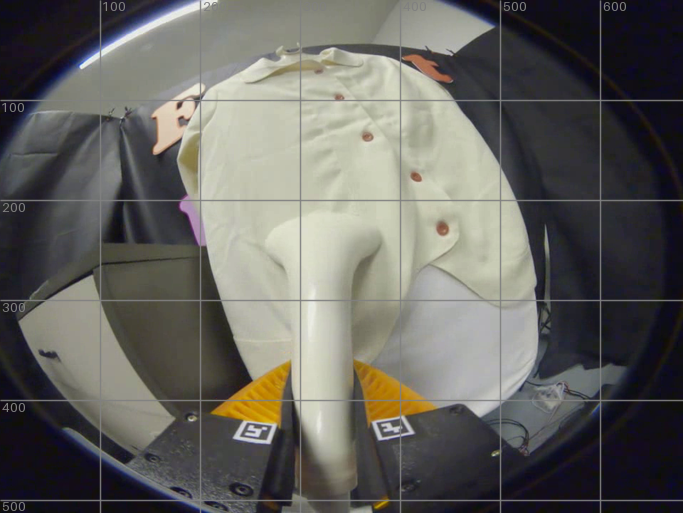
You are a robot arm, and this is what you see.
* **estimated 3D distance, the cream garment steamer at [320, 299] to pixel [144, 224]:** 78 centimetres.
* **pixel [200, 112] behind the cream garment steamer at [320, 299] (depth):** 12 centimetres.
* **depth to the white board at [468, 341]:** 23 centimetres.
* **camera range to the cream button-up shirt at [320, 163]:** 25 centimetres.
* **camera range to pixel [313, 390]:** 10 centimetres.
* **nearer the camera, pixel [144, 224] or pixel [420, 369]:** Pixel [420, 369].
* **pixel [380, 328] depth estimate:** 23 centimetres.
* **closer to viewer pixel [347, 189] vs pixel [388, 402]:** Pixel [388, 402].
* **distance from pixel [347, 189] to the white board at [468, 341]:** 25 centimetres.
